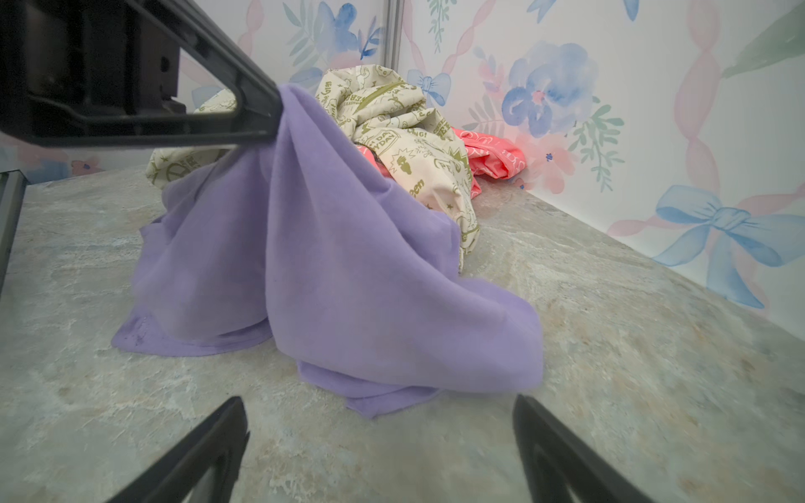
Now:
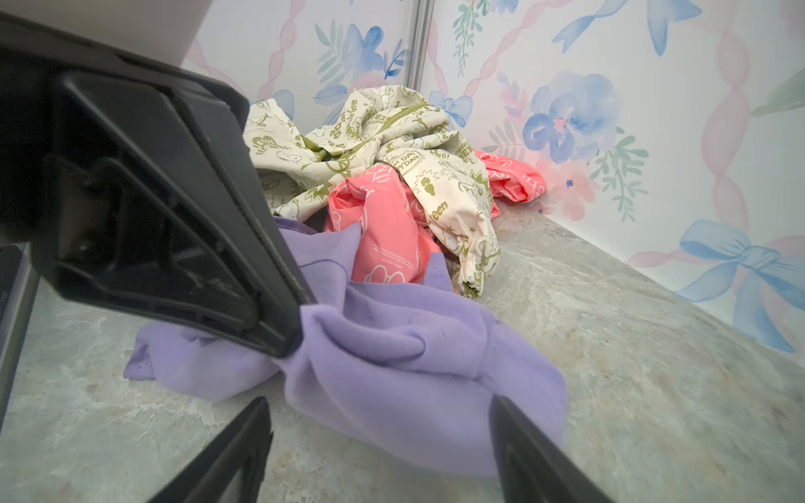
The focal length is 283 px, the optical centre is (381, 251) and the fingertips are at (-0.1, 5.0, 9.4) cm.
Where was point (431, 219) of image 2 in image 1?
[409, 198]
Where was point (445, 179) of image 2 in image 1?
[421, 157]
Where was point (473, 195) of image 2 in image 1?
[449, 171]
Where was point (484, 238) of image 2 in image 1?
[461, 214]
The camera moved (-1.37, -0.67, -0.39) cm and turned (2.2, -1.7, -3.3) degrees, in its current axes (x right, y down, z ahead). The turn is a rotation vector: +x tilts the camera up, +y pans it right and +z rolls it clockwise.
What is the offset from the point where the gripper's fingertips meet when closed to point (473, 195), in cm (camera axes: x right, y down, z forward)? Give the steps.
In image 1: (449, 171)
Lens distortion: small
Without the rotation = (449, 171) rotated by (-2.2, 1.7, 3.3) degrees = (461, 186)
Shift in x = 461 − 473 = -12 px
Pixels from centre = 461 − 381 = 80 px
Depth = (focal length × move right − pixels from centre × move ahead) / shift = (283 × (-1.37) − 80 × (-0.39)) / (-12) = (-387.71 − (-31.2)) / (-12) = -356.51 / (-12) = 29.7 cm
Right of the camera ≈ 9.8 cm
Down from the camera ≈ -5.5 cm
From the fingertips = (right, down, depth) − fingertips = (9.8, -5.5, 29.7) − (-0.1, 5.0, 9.4) = (9.9, -10.5, 20.3) cm
Between the fingers? no
